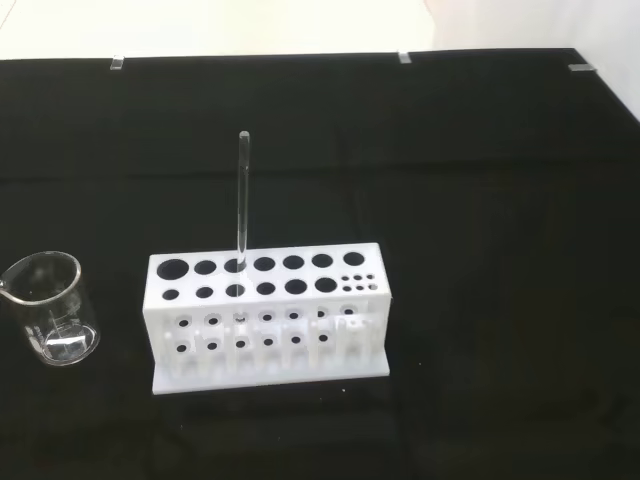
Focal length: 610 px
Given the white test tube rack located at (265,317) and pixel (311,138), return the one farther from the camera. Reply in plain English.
My answer is pixel (311,138).
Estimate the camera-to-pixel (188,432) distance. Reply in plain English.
Around 55.9 centimeters.
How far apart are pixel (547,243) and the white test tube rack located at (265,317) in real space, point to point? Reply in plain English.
Just about 38.1 centimeters.
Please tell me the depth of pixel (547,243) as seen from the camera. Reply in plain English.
76.2 centimeters, roughly.
